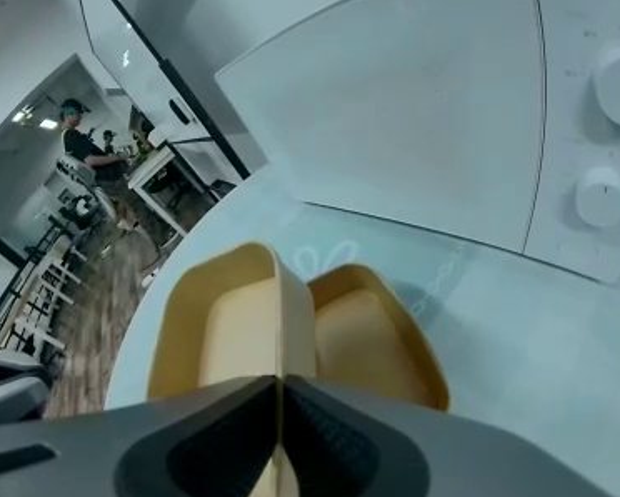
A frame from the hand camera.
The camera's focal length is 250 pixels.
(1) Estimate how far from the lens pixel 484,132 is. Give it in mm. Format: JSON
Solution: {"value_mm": 159}
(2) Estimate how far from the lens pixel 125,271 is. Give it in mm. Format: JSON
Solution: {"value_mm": 2674}
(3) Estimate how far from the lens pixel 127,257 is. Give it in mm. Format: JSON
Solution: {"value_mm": 2935}
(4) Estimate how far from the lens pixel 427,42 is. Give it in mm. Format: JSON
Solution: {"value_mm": 134}
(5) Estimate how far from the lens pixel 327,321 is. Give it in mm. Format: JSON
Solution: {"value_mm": 273}
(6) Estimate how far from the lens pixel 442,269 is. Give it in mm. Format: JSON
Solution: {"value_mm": 262}
